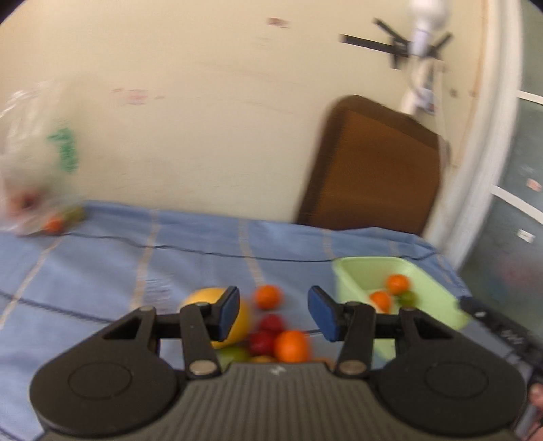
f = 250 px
How far does the spot at column 219, row 181 lie from the point of view of this shot? [cm] About 43.9 centimeters from the camera.
Range to the spot at column 361, row 96? [cm] Around 39.7 centimeters.
From the camera, how far is the spot at column 231, row 30? [cm] 31.1 centimeters.
How far is the spot at column 455, row 107 from where the picture was taken? [cm] It's about 47.1 centimeters away.
